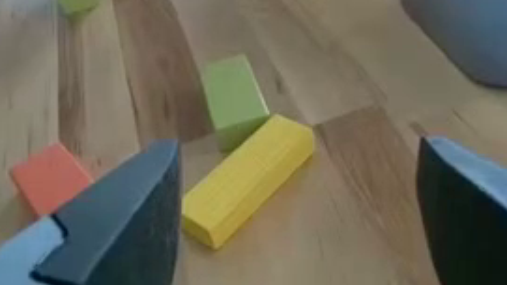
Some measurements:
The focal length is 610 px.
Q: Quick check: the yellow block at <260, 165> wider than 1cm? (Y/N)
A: Y
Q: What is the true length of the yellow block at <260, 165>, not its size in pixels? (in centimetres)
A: I'd say 7.5cm.
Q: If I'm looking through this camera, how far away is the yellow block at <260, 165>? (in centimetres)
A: 28.1cm from the camera.
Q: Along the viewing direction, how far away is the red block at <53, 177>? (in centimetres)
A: It's 29.8cm away.
